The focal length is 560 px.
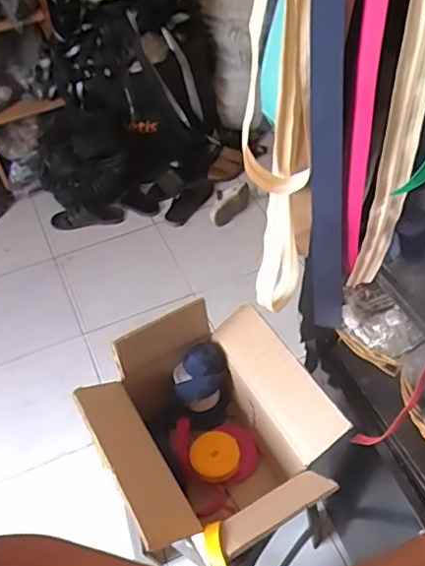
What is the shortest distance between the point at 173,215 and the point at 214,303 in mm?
445

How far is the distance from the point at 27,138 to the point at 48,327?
2.297ft

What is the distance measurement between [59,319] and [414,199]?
1525mm

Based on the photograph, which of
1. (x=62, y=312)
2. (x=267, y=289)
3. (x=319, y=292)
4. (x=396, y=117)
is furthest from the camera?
(x=62, y=312)

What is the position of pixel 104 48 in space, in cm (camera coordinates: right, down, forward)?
(-35.3, -76.2, 193.8)

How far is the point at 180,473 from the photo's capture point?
1.010m

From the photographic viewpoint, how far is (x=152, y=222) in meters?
2.173

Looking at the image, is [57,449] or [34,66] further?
[34,66]

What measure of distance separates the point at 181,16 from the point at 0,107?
70.9cm

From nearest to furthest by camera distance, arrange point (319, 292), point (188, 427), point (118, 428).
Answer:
1. point (319, 292)
2. point (118, 428)
3. point (188, 427)

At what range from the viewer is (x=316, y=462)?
0.808 metres

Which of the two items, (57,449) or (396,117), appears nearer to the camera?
(396,117)

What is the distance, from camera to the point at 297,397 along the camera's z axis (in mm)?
865

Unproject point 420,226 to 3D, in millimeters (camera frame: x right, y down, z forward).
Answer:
(247, -65, 666)

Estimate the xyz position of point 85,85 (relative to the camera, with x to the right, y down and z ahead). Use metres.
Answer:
(-0.437, -0.674, 2.020)

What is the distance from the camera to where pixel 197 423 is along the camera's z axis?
103.1cm

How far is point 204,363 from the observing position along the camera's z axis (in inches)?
37.25

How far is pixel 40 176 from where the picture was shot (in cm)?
213.6

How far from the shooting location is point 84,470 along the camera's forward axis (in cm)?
152.8

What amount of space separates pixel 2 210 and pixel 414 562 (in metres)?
2.242

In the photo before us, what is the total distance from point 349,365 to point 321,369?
12.1 centimetres

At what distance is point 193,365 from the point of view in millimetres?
949
